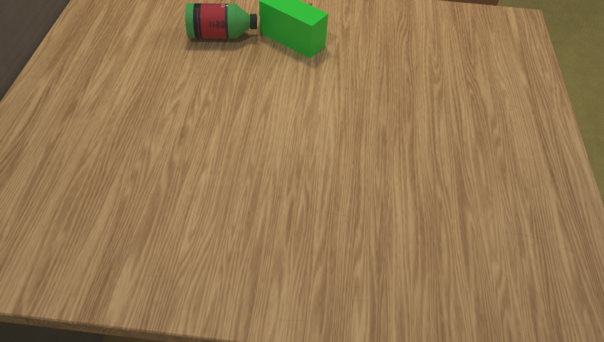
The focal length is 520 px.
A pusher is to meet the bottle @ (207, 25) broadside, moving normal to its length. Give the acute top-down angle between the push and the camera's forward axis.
2°
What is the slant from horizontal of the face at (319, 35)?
90°
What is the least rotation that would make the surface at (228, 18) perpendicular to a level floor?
43°
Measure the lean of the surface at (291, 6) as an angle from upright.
90°
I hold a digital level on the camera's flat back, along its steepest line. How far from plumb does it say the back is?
51°
